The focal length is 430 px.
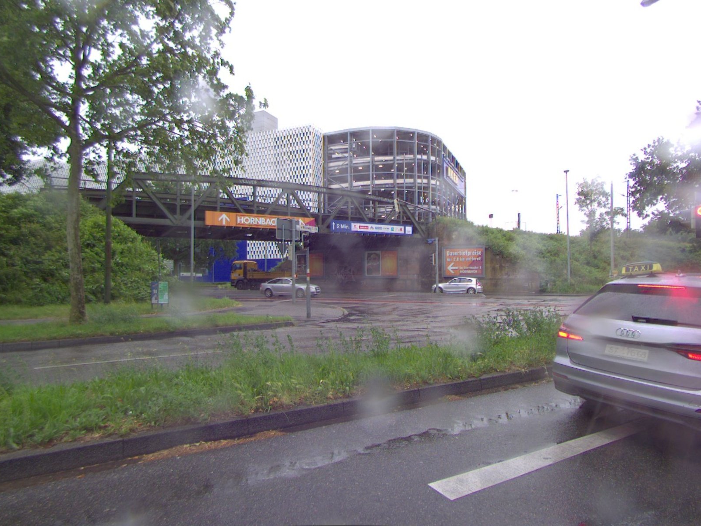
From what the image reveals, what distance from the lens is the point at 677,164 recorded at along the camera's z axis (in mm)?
56569

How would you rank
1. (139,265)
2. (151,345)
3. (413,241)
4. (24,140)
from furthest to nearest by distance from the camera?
(413,241) → (139,265) → (24,140) → (151,345)

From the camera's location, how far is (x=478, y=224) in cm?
4241

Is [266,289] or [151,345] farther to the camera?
[266,289]

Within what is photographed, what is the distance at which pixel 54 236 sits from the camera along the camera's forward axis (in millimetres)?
23015

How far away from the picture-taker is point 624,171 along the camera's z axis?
189ft

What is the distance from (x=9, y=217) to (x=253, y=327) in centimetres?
1975

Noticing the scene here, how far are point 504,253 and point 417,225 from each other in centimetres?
854

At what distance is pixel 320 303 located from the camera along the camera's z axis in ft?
66.8

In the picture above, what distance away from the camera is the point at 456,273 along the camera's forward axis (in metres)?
41.1

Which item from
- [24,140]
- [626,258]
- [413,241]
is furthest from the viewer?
[626,258]

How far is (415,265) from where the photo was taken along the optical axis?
140ft

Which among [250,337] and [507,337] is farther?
[250,337]

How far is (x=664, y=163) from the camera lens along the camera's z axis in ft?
190

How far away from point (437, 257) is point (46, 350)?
118ft

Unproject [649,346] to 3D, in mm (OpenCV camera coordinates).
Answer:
(2575, 686, 3755)

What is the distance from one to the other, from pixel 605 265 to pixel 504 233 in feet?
32.5

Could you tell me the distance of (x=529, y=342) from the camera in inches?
288

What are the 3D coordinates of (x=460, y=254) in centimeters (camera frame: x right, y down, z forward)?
(1036, -81, 4074)

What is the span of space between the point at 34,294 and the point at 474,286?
94.9 ft

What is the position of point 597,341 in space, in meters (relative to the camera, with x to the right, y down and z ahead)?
(2.31, 0.71, 4.07)

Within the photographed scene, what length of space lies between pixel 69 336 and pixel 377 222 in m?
31.6

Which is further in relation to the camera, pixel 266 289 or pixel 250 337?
pixel 266 289
